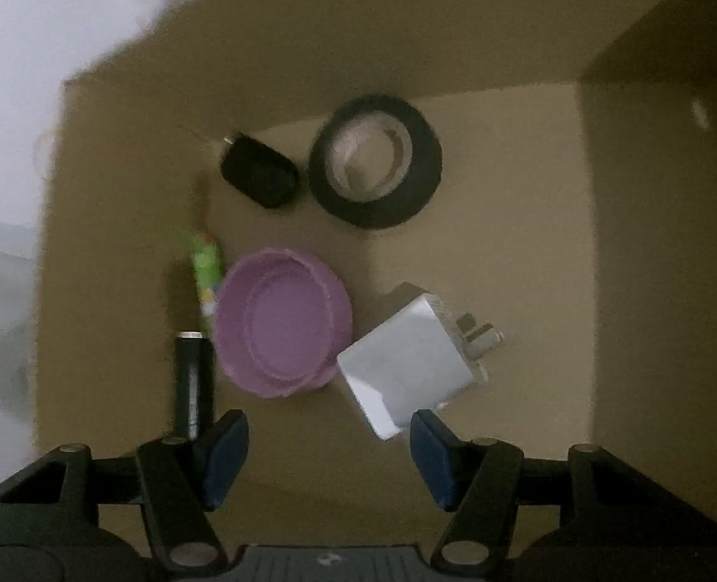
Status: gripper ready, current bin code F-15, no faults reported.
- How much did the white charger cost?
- The photo doesn't show what the charger cost, so I can't tell.
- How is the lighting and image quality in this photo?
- Dim, grainy and a little blurry
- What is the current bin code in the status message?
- The current bin code is F-15.
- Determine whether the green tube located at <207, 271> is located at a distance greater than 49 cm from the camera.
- no
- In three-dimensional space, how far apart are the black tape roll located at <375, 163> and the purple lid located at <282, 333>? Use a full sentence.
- As the crow flies, the black tape roll located at <375, 163> to the purple lid located at <282, 333> is 9.6 cm.
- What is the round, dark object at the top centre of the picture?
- A roll of black tape
